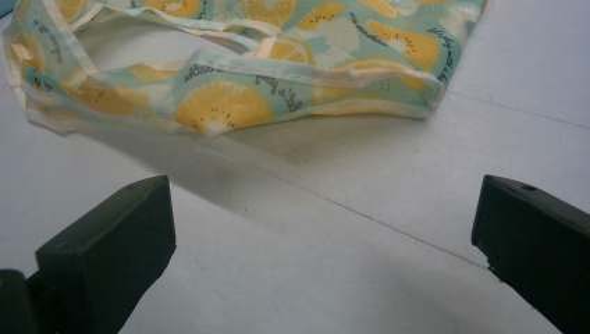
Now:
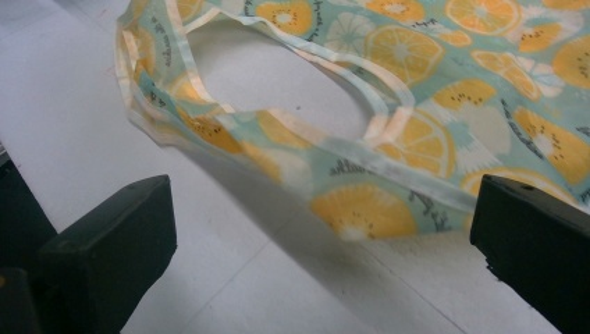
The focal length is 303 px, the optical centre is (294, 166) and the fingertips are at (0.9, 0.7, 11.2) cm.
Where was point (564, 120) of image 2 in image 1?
[418, 28]
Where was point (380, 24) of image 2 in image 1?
out of view
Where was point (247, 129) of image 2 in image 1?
[119, 76]
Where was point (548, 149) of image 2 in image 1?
[401, 47]
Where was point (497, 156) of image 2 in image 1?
[350, 53]
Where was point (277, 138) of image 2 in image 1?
[148, 78]
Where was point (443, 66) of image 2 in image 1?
[302, 1]
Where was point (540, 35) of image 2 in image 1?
out of view
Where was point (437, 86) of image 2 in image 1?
[300, 17]
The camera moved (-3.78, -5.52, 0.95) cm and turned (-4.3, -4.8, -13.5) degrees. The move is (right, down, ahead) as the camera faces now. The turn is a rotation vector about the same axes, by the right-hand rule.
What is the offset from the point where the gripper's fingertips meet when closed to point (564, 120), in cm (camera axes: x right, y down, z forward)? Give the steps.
Same point in image 1: (418, 28)
Lens distortion: small
Corrected for the turn = (418, 28) rotated by (4.3, 4.8, 13.5) degrees = (488, 32)
Parallax in y = 32 − 120 = -88 px
Pixels from centre = 32 − 166 = -134 px
Depth = (focal length × move down − pixels from centre × move ahead) ÷ parallax = (303 × (-5.52) − (-134) × 0.95) ÷ (-88) = (-1672.56 − (-127.3)) ÷ (-88) = -1545.26 ÷ (-88) = 17.6 cm
Right of the camera = (x − centre x) × depth ÷ focal length = (564 − 294) × 17.6 ÷ 303 = 15.7 cm
Down from the camera = (y − centre y) × depth ÷ focal length = (120 − 166) × 17.6 ÷ 303 = -2.7 cm
From the fingertips = (right, down, depth) − fingertips = (15.7, -2.7, 17.6) − (0.9, 0.7, 11.2) = (14.8, -3.4, 6.4) cm
If I closed now, would that point be between the fingertips? no
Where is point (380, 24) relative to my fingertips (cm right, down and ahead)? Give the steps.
Same point in image 1: out of view, so can't triangulate
Depth ≈ 20.2 cm
Right of the camera = (x − centre x) × depth ÷ focal length = (380 − 294) × 20.2 ÷ 303 = 5.7 cm
Down from the camera = (y − centre y) × depth ÷ focal length = (24 − 166) × 20.2 ÷ 303 = -9.5 cm
From the fingertips = (right, down, depth) − fingertips = (5.7, -9.5, 20.2) − (0.9, 0.7, 11.2) = (4.8, -10.2, 9.0) cm
If I closed now, would that point be between the fingertips? no
